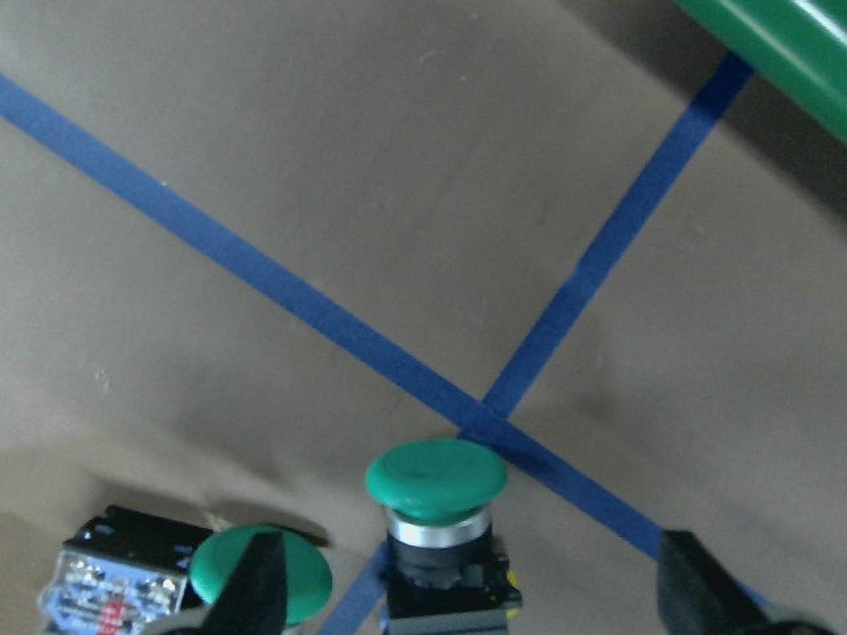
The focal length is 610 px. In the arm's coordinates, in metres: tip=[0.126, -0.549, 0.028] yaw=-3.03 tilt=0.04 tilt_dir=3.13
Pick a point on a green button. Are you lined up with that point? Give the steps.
Green button: pixel (437, 479)
Spot straight below the gripper: (473, 537)
Error right in the image ≈ -0.009 m
Error up in the image ≈ 0.016 m
Image right, in the arm's axes = (cos(yaw), sin(yaw)) = (cos(-3.03), sin(-3.03)) = (-0.994, -0.111)
Image up, in the arm's axes = (-sin(yaw), cos(yaw)) = (0.111, -0.994)
Move = error right × image right + error up × image up = -0.009 × (-0.994, -0.111) + 0.016 × (0.111, -0.994) = (0.011, -0.015) m
Target = tip + move = (0.126, -0.549) + (0.011, -0.015) = (0.137, -0.564) m
Distance to move = √(0.011² + (-0.015)²) = 0.019 m
Lined up (within 0.02 m)? 0.019 < 0.02, so yes
